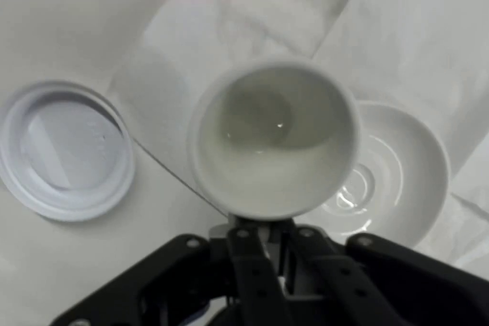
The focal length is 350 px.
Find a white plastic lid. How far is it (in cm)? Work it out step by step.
Location: (76, 148)
Edges: (32, 85), (92, 218)
Size in pixels = √((92 - 32)² + (218 - 85)²) = 146 px
Actual size ≈ 9.7 cm
Depth = focal length · actual size / size in pixels = 350 · 9.7 / 146 = 23.3 cm
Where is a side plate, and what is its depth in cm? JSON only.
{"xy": [416, 186], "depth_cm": 22.6}
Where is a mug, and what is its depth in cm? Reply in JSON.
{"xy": [267, 182], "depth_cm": 15.9}
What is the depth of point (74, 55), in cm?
22.3
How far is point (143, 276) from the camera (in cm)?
10.2
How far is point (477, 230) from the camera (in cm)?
24.5
